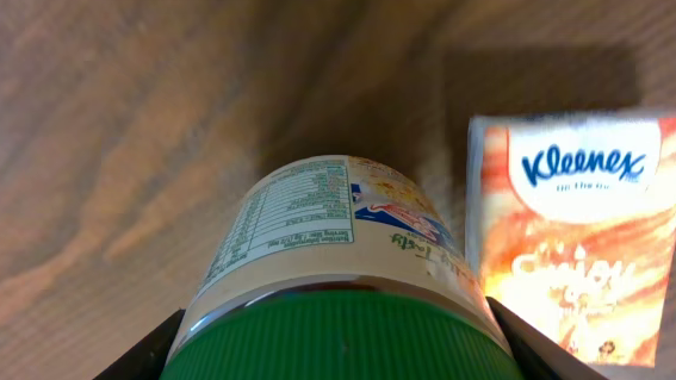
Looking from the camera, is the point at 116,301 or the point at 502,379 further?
the point at 116,301

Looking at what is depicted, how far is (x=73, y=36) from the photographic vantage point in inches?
5.34

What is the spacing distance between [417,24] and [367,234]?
8.1 centimetres

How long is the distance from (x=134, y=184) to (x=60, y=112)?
0.038 metres

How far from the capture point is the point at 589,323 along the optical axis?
12.0cm

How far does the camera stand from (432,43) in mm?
123

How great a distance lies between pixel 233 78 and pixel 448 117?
74 mm

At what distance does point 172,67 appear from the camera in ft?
0.442

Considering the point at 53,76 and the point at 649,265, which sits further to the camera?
the point at 53,76

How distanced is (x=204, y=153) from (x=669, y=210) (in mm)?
146

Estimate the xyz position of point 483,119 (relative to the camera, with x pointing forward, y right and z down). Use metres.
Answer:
(0.126, 0.047, -0.023)

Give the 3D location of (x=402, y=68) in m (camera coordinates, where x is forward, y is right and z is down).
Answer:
(0.126, 0.021, -0.039)

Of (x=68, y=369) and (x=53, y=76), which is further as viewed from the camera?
(x=68, y=369)

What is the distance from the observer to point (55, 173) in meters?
0.151

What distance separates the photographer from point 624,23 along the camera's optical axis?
0.379 ft

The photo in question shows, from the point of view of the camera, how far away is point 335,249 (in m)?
0.066

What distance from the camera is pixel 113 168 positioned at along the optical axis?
148mm

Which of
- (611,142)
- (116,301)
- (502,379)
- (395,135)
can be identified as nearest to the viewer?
(502,379)

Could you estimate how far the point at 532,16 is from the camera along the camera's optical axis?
11.8cm

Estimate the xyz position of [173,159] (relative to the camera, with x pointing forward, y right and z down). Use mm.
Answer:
(144, -62, -12)

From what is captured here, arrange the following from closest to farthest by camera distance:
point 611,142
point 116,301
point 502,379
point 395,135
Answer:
point 502,379
point 611,142
point 395,135
point 116,301

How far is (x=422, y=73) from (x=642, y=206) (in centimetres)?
7.3

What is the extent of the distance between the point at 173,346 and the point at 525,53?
124mm
